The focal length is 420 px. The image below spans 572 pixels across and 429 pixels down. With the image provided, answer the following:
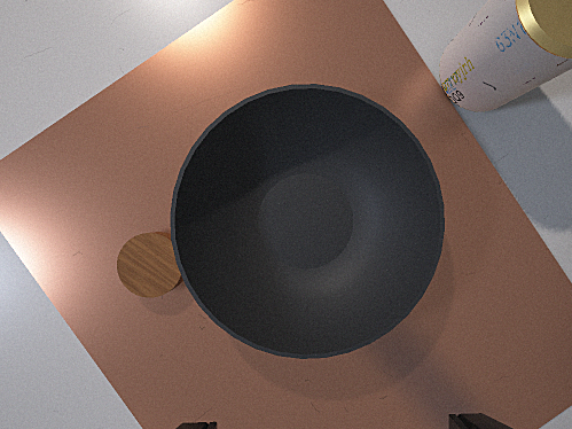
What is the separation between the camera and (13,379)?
13.47 inches

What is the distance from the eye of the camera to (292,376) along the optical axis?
0.337 meters

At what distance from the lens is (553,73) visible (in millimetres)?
242

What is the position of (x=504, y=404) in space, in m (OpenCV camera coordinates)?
(0.182, 0.157, 0.334)

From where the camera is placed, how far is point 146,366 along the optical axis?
0.339 meters

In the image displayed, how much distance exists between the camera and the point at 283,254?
333 mm

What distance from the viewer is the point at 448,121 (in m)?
0.336

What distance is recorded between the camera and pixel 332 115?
30.2 cm

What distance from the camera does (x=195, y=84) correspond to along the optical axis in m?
0.339

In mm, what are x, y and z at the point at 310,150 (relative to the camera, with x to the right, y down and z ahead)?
(19, -50, 327)

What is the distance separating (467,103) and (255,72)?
0.553 ft

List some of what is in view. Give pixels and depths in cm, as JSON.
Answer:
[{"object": "can", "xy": [540, 26], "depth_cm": 21.4}, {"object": "cylinder", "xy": [149, 265], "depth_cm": 31.7}, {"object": "bowl", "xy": [307, 220], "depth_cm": 33.3}]

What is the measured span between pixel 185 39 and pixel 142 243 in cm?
16.5

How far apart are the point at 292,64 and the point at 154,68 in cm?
11.1
